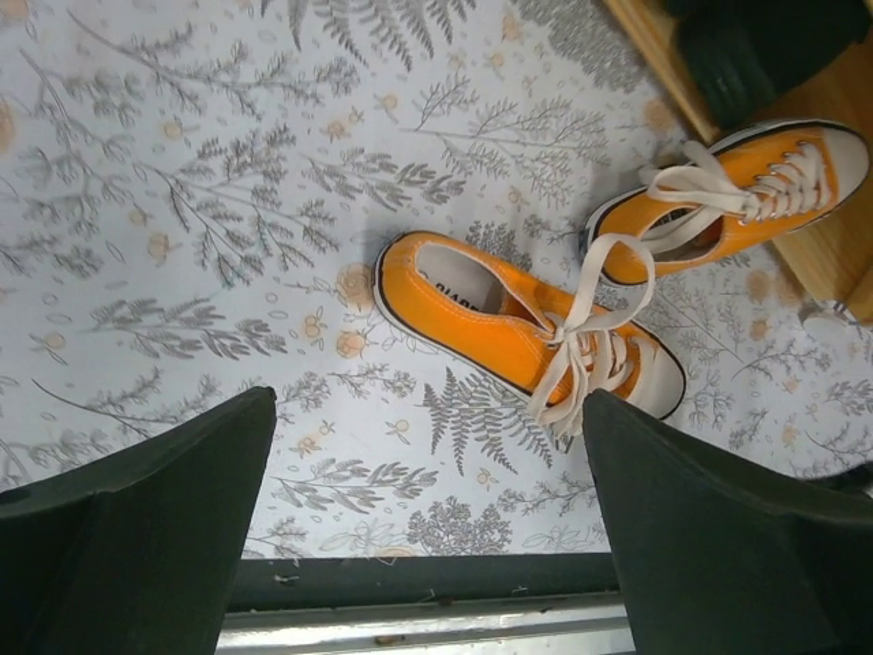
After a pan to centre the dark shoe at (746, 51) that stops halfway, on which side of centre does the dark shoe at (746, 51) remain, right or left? Right.
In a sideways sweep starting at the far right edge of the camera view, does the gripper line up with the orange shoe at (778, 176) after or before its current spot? Before.
